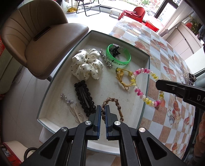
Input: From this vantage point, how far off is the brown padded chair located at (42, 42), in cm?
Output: About 34.4 centimeters.
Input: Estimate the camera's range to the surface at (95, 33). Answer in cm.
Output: About 21.0 centimeters.
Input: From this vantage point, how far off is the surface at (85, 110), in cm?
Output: 16.4 centimeters or so.
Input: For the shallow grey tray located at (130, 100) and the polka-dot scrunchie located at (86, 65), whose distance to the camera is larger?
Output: That would be the shallow grey tray.
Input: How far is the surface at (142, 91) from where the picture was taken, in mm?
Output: It's 193 millimeters away.
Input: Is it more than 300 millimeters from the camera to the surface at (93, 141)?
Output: nope
